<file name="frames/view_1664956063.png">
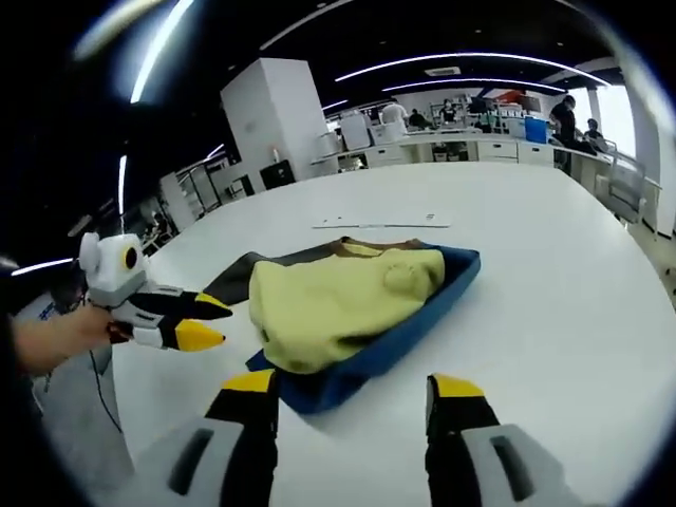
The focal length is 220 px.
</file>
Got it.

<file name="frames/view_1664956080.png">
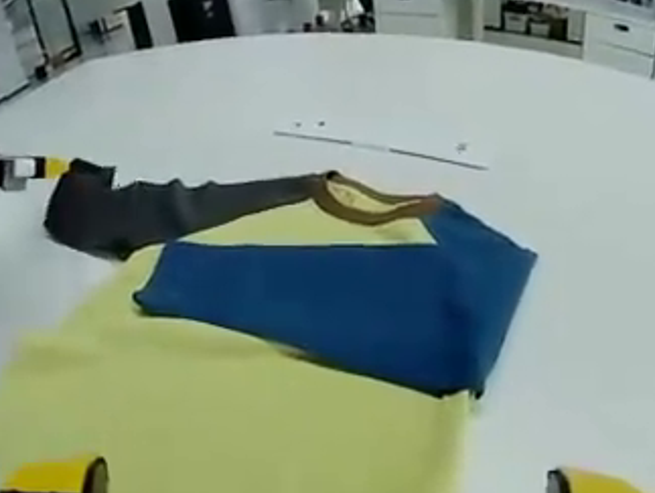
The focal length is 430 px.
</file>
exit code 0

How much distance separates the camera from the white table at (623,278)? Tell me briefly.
Roughly 0.30 m from the viewpoint.
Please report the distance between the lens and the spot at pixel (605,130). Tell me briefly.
Somewhere near 0.51 m.
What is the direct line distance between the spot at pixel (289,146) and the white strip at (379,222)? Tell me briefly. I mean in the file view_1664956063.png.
approx 2.54 m
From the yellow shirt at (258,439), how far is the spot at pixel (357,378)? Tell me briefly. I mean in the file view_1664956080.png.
About 0.08 m apart.
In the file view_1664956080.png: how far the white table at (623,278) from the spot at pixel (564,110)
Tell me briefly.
Close to 0.38 m.
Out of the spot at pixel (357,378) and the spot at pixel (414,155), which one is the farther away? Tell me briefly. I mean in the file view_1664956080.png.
Probably the spot at pixel (414,155).
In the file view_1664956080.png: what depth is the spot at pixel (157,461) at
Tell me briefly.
Approximately 0.23 m.
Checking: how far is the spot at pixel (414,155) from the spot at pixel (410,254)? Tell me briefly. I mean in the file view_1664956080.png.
Around 0.19 m, point to point.
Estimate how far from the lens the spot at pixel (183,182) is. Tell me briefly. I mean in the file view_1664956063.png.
It's roughly 4.62 m from the lens.
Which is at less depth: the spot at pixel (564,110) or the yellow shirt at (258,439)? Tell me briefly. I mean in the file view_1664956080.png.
The yellow shirt at (258,439) sits closer.
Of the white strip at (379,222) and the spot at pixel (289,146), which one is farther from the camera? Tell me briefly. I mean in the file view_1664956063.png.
The spot at pixel (289,146) is further away.
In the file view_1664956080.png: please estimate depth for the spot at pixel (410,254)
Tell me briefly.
Roughly 0.35 m from the viewpoint.
